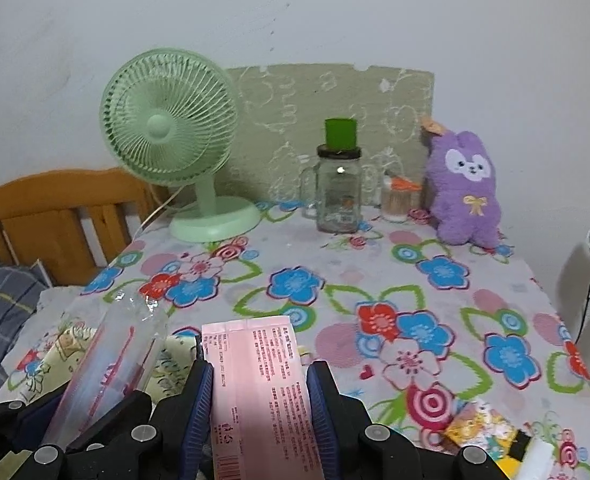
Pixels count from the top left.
Operator: What distance separates pixel [272, 470] from the camera? No need to be exact.
Robot: It's about 89 mm away.
Operator: How far does pixel [249, 383] lie from the point of view of this shot? No need to be exact.
Robot: Estimated at 114 mm.
Operator: Work out how far pixel [531, 293] is from pixel [233, 155]. No need to be exact.
Robot: Close to 605 mm.
Operator: Where along the depth axis is pixel [531, 293], counting from the camera? No need to be exact.
Robot: Pixel [531, 293] sits about 399 mm away.
